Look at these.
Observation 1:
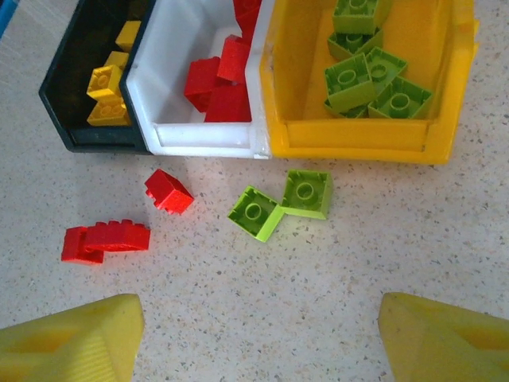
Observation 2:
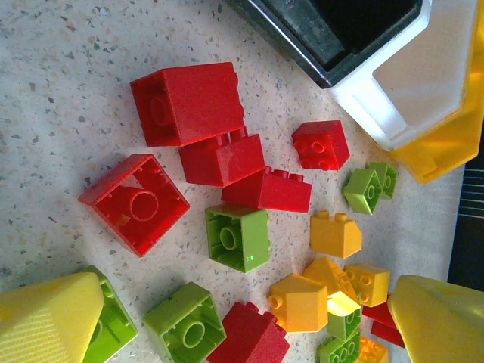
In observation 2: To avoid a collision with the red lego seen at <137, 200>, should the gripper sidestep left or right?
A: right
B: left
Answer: A
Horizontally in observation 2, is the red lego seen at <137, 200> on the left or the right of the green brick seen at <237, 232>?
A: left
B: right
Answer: A
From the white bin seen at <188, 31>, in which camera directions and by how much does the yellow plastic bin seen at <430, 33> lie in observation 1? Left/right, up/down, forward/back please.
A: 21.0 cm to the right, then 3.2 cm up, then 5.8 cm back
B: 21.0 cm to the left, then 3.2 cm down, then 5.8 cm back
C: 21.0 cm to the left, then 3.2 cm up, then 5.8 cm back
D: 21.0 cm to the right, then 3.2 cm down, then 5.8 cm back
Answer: D
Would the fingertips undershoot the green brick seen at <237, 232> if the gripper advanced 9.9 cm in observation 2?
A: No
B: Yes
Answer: A
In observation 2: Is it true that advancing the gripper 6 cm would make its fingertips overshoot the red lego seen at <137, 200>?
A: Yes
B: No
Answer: A
